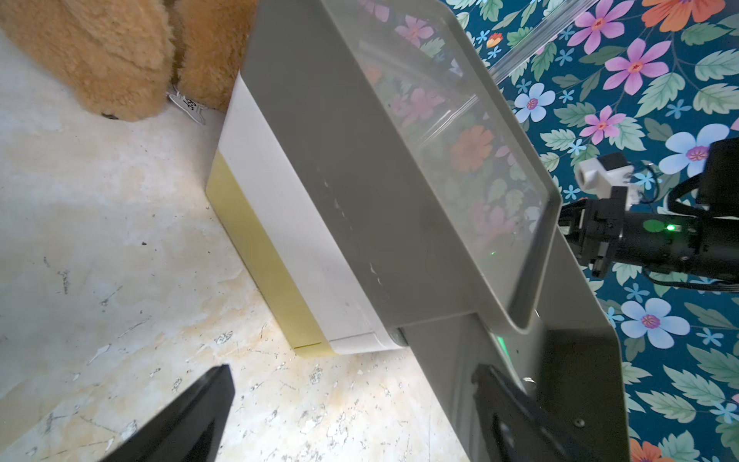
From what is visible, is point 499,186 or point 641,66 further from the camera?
point 641,66

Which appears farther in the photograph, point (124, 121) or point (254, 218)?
point (124, 121)

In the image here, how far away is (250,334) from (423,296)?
190 mm

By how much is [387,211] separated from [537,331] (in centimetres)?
25.2

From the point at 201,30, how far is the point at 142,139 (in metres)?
0.112

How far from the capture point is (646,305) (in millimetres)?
521

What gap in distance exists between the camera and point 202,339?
0.222 meters

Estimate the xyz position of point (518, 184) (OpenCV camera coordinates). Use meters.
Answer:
(0.122, -0.035, 0.195)

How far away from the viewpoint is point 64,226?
19.7 cm

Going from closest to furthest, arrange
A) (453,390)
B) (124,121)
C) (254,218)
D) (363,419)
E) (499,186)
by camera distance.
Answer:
(453,390), (499,186), (254,218), (124,121), (363,419)

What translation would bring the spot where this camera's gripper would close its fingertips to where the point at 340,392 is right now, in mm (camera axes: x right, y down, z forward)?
(-19, 110, 180)

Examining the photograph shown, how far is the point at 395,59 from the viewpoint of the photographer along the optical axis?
0.487 ft

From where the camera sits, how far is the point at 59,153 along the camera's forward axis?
211 mm

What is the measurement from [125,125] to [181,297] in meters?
0.167

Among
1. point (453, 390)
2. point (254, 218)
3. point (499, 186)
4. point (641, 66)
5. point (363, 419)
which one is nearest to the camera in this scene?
point (453, 390)

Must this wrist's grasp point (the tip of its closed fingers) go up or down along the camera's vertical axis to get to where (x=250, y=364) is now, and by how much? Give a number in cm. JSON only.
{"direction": "down", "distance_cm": 6.3}

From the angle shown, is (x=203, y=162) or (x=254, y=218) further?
(x=203, y=162)

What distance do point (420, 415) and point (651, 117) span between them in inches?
26.99

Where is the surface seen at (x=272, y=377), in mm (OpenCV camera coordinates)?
(-81, 128, 244)

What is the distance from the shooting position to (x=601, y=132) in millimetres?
565

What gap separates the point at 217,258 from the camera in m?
0.252

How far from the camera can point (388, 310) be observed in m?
0.147

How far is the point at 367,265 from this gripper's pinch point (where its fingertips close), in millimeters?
60

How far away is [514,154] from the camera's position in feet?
0.707

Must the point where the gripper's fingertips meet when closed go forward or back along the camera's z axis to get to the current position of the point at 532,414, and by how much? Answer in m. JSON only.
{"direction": "back", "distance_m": 0.027}

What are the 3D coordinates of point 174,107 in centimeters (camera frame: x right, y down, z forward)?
(-20.0, -12.8, 28.1)

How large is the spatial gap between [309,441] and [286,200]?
0.216 metres
